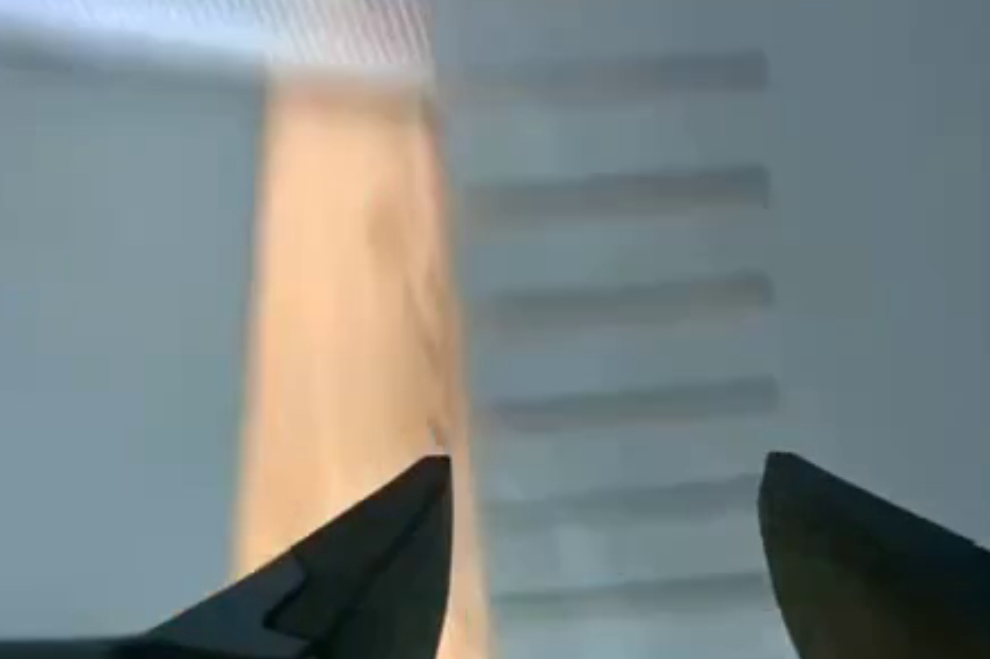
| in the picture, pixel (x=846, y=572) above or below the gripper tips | below |
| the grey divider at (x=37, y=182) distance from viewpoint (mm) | 233 |
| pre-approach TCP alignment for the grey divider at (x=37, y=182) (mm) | left: 174 and up: 29 |
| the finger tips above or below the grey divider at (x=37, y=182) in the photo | below |
